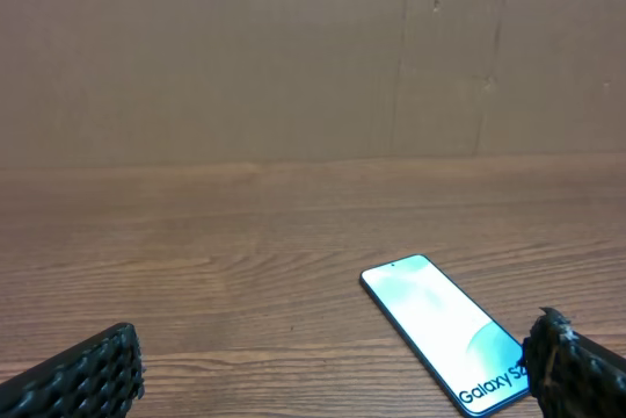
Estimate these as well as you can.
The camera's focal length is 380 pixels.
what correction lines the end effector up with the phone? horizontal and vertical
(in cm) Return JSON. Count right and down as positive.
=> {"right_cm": 10.9, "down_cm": 14.9}
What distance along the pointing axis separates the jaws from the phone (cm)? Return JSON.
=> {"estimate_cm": 14.0}
